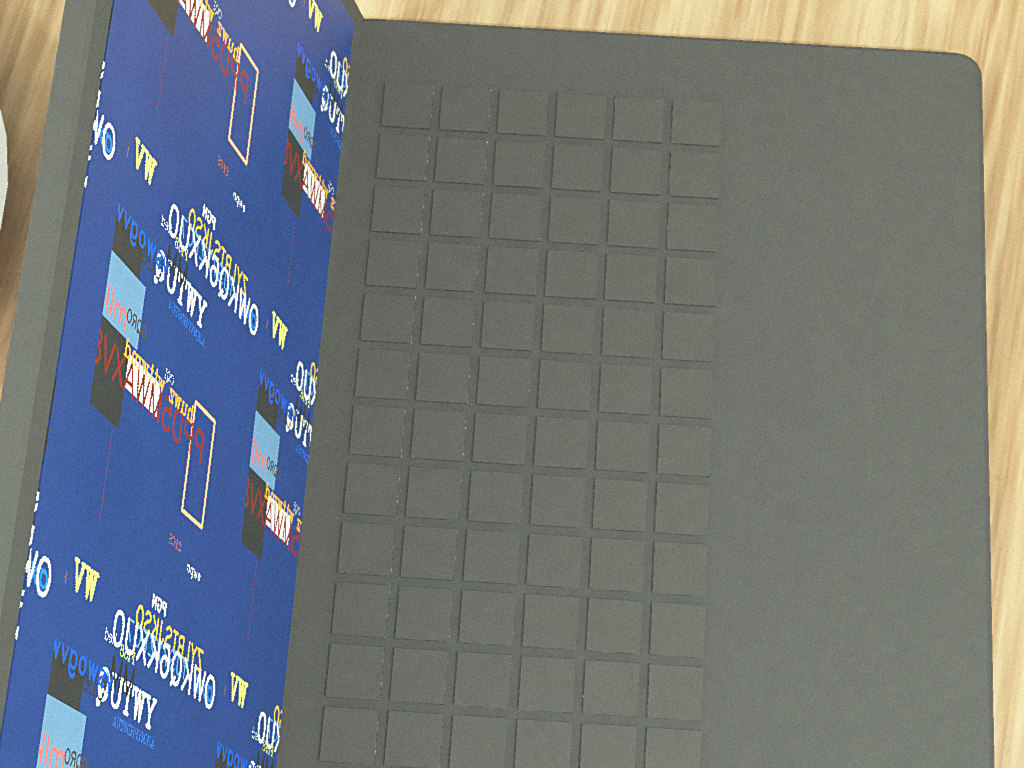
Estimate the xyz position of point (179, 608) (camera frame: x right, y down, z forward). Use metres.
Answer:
(-0.085, 0.057, 0.540)

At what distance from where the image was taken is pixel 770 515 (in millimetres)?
647

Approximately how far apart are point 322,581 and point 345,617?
0.045ft

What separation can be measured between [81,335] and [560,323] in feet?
0.71

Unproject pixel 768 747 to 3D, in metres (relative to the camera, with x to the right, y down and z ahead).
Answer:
(0.075, 0.107, 0.622)

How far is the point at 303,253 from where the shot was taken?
643 mm

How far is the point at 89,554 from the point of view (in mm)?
486

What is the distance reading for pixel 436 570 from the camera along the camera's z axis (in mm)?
640

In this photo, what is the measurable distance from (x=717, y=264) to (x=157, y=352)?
8.53 inches

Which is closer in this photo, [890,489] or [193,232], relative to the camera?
[193,232]

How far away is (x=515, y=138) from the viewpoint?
694 millimetres

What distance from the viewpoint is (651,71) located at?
0.70 metres

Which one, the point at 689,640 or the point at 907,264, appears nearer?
the point at 689,640

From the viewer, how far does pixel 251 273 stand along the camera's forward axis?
1.959ft

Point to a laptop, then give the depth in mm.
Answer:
[495, 400], 660 mm

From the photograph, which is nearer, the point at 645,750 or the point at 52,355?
the point at 52,355

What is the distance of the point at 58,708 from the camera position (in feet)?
1.54

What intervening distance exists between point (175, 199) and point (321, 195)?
0.403 feet
